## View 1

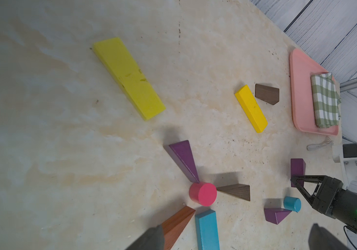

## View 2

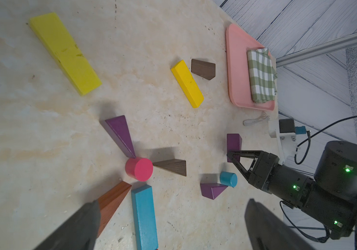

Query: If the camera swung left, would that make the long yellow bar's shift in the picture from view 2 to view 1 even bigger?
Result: yes
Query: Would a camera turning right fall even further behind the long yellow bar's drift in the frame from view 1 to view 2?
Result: yes
